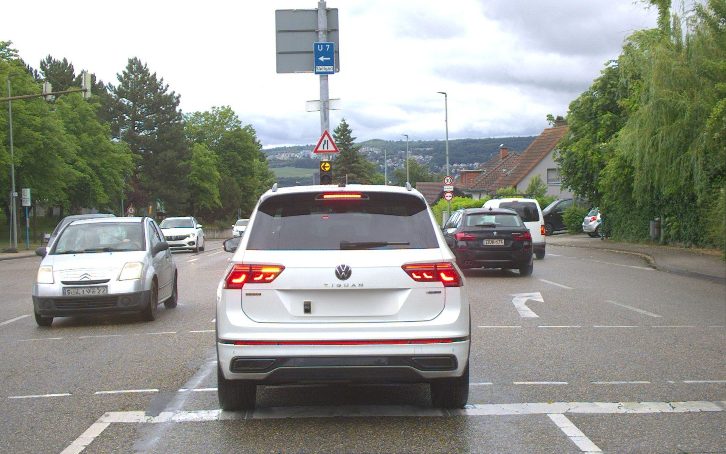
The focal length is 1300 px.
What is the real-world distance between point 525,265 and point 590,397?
16.6 m

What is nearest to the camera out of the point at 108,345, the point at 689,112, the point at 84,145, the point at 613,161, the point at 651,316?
the point at 108,345

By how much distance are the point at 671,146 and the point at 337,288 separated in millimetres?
30623

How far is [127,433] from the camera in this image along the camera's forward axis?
28.7ft

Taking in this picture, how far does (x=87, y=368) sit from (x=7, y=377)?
0.83 metres

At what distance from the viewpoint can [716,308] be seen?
62.6 ft

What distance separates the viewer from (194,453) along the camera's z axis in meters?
8.17

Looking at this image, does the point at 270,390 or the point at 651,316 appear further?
the point at 651,316

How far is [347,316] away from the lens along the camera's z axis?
861 cm

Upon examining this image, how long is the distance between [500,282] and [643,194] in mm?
23890

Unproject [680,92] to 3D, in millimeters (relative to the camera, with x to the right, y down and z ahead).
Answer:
(9516, -3851, 38569)

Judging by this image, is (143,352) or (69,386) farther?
(143,352)

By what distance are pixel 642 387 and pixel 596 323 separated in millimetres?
5875

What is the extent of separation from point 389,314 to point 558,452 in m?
1.45

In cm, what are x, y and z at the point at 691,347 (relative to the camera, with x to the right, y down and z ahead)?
(360, 135, 1408)

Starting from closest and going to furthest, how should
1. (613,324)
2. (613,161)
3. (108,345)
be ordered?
(108,345)
(613,324)
(613,161)

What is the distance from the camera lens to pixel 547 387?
10827 mm

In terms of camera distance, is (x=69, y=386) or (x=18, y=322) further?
(x=18, y=322)

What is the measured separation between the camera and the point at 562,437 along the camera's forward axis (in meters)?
8.44

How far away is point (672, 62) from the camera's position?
38.6m

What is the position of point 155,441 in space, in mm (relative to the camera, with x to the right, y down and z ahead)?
(-1359, 1439, 8579)

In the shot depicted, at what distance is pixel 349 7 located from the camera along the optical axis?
4058 cm

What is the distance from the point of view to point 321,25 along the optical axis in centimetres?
4079
